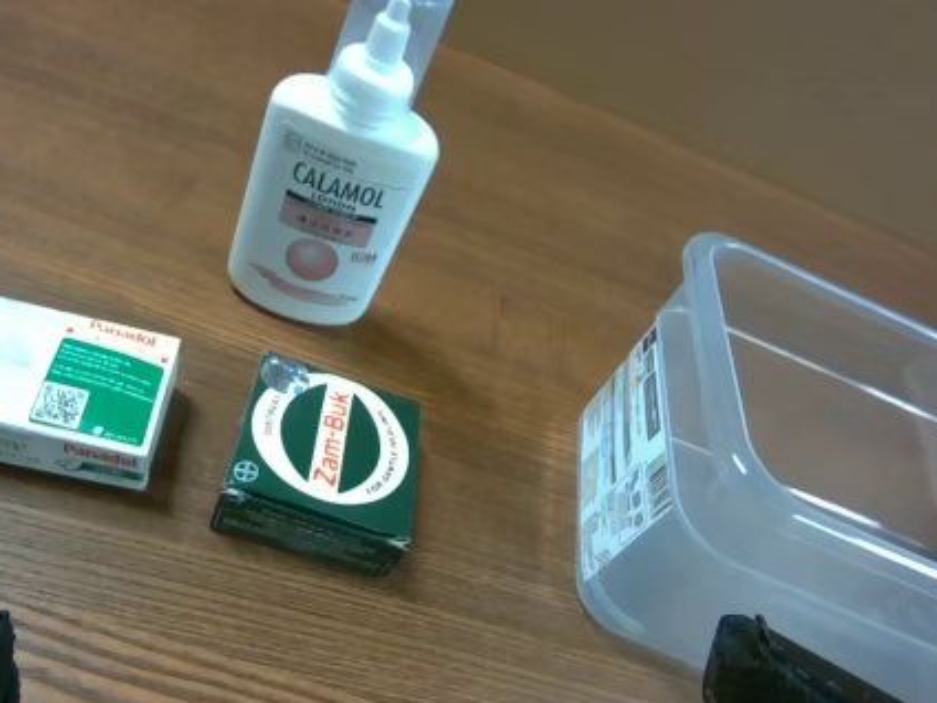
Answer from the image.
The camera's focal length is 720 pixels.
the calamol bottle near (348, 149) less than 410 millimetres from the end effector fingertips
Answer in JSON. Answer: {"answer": true}
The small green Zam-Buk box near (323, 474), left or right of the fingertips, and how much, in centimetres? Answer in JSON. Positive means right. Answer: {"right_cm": -1.3}
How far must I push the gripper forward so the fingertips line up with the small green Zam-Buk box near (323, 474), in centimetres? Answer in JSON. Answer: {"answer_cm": 12.7}
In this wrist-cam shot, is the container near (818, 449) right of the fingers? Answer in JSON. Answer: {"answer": true}
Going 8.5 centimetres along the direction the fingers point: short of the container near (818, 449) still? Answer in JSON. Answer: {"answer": true}
